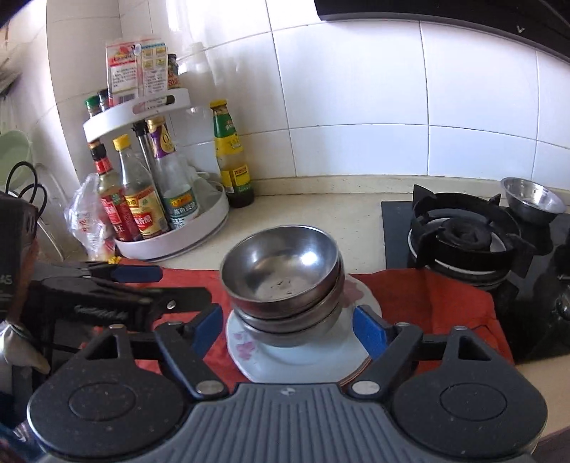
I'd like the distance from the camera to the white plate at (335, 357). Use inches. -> 10.0 inches.
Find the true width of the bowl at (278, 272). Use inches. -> About 4.1 inches.
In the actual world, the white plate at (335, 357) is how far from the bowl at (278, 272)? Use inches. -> I get 4.2 inches.
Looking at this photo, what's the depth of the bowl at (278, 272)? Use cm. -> Its depth is about 26.6 centimetres.
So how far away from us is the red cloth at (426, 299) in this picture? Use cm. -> About 30.6 centimetres from the camera.
